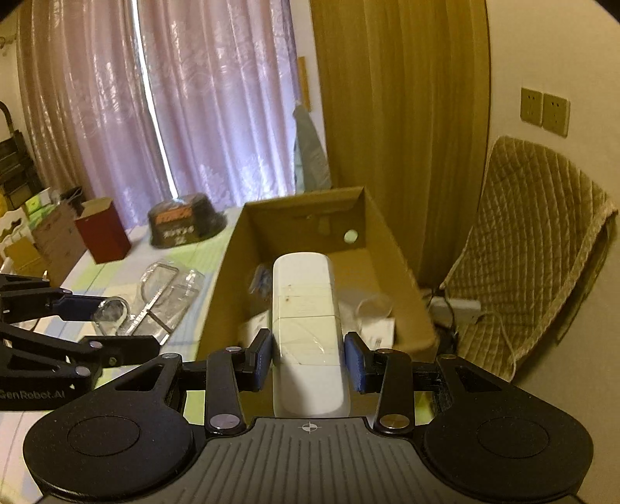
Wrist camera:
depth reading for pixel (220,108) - 1315 millimeters
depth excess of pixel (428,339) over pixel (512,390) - 160 millimeters
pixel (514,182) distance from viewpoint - 561 millimeters
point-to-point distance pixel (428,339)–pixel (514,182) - 596 millimeters
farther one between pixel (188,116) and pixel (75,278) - pixel (188,116)
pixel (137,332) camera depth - 158 millimeters
